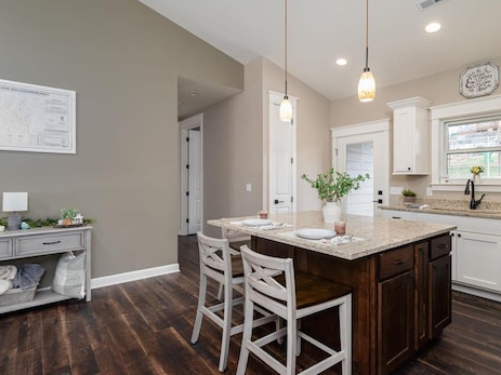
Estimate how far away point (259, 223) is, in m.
2.50
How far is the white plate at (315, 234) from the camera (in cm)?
197.1
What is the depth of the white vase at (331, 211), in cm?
251.8
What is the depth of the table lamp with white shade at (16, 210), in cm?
293.9
